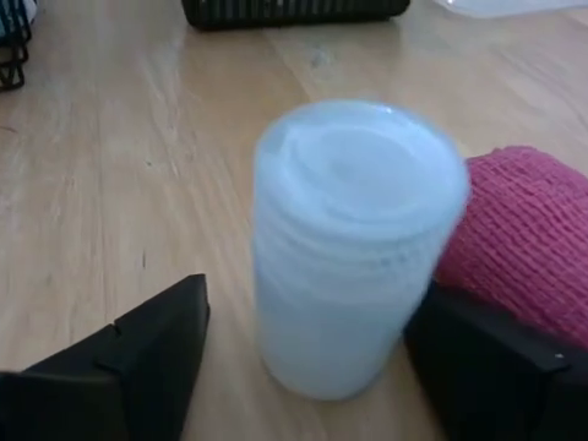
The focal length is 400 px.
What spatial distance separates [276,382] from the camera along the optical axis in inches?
3.62

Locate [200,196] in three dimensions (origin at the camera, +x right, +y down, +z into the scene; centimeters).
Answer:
(-3.1, -0.8, 12.9)

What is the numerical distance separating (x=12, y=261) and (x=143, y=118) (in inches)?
2.94

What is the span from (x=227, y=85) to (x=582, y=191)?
0.445 ft

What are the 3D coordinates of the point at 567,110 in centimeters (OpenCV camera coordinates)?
(12.1, -4.9, 18.5)

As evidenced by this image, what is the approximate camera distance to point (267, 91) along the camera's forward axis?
17.5cm

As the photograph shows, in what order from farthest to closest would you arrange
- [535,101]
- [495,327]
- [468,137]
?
[535,101] → [468,137] → [495,327]

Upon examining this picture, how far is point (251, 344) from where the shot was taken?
0.319 ft

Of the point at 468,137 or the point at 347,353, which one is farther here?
the point at 468,137

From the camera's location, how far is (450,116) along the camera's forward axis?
0.17m

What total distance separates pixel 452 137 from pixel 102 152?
0.14 meters

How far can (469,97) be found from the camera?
185 millimetres

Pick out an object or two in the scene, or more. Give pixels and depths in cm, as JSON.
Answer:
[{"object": "white-capped vial", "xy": [352, 245], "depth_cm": 6.5}, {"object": "pink roll", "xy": [538, 239], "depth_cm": 8.6}]

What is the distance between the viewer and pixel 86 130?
147 mm

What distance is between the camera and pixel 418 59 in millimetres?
206

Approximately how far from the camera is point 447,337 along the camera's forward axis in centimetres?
8.4

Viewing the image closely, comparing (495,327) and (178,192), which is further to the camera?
(178,192)

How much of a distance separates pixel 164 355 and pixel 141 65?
0.15 meters
